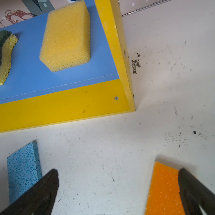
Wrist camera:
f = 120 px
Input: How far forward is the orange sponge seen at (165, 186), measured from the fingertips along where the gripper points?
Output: 6.8cm
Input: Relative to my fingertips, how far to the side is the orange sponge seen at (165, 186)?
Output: Right by 8.0cm
